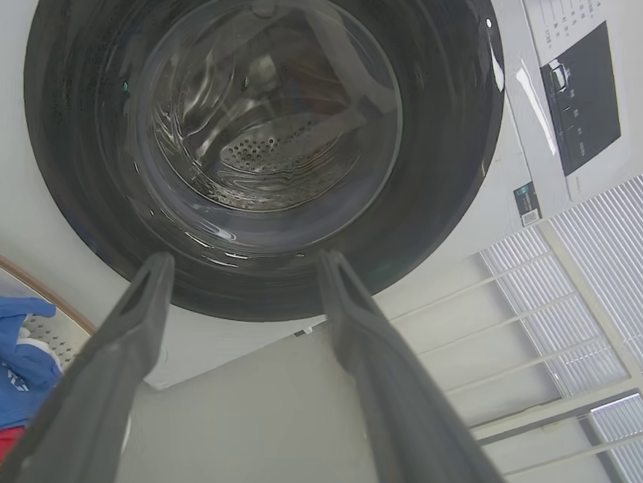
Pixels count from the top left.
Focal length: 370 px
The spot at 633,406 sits 1.9 m from the camera.
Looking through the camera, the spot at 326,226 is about 0.5 m away.
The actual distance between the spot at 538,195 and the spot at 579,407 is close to 1.9 m.
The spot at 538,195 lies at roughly 0.5 m from the camera.
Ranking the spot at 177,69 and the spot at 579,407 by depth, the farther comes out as the spot at 579,407.
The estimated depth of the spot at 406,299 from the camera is 2.1 m.
